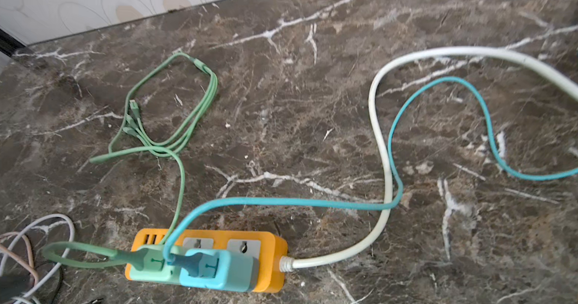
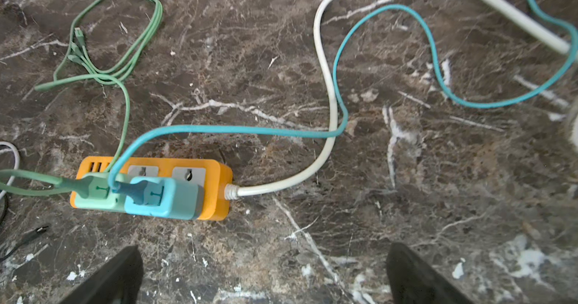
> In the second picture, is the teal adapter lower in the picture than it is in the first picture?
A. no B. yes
A.
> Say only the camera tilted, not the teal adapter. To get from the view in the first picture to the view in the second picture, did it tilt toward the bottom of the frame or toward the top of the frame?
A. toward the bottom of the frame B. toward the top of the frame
A.
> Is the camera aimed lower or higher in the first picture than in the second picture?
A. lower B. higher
B.
